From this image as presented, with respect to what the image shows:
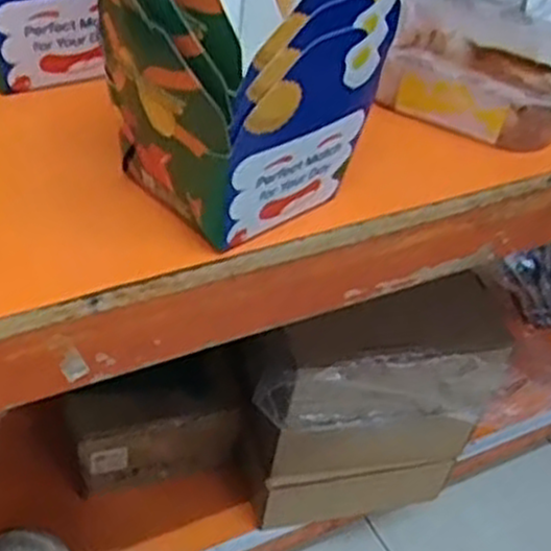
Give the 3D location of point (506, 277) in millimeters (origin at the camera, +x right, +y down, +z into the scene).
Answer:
(363, 9, 1342)

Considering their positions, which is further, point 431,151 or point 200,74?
point 431,151

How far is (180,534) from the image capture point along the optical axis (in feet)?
3.560

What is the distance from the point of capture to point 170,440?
42.06 inches

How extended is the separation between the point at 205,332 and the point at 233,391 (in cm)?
60.6

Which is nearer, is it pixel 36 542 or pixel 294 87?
pixel 294 87

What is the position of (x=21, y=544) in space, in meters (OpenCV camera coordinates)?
(-0.290, 0.305, 0.896)

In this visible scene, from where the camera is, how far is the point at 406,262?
1.736 feet

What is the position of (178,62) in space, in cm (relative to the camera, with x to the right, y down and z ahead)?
(-4.2, -9.0, 37.2)

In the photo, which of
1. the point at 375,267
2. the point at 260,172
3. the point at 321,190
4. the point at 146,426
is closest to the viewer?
the point at 260,172

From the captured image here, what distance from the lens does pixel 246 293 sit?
1.532 feet

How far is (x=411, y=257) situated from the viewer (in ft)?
1.732

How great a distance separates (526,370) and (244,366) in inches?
13.30

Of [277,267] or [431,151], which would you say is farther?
[431,151]

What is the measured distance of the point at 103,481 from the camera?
41.85 inches

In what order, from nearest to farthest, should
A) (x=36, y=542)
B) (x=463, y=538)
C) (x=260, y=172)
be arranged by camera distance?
(x=260, y=172)
(x=36, y=542)
(x=463, y=538)

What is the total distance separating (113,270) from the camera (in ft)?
1.702

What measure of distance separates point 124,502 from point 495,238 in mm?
704

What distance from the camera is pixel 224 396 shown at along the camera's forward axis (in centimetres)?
105.8

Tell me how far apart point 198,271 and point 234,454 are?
69.9cm

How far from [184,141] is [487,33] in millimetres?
283

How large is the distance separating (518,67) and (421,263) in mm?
165

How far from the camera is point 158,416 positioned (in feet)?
3.458
